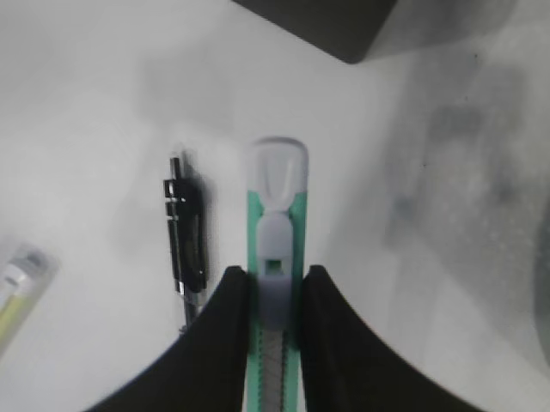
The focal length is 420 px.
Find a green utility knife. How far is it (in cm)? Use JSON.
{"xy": [278, 159], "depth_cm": 10.2}
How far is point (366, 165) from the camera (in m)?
0.172
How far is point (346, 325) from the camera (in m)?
0.085
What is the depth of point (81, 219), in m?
0.189
